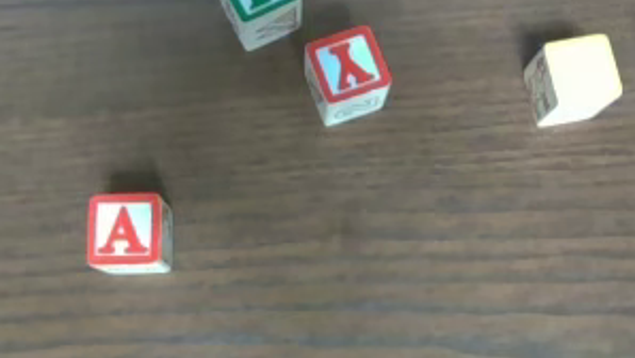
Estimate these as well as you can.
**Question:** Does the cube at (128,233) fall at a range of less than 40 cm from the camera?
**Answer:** Yep

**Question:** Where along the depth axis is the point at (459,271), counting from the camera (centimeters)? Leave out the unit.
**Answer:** 31.6

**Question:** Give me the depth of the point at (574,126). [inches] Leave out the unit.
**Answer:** 13.2

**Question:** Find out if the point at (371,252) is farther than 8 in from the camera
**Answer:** Yep

